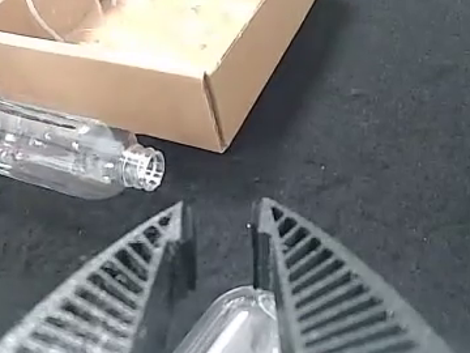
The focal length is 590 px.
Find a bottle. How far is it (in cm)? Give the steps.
Location: (73, 156)
Edge pixels: (44, 186), (65, 114)
Size in pixels = sqrt((65 - 44)**2 + (186 - 114)**2) = 75 px
True size ~ 3.5 cm
Depth = focal length * true size / size in pixels = 590 * 3.5 / 75 = 27.5 cm
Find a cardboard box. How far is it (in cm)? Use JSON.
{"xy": [148, 86], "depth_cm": 26.4}
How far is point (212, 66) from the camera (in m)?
0.25
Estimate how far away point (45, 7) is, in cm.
33.7
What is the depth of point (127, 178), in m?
0.26
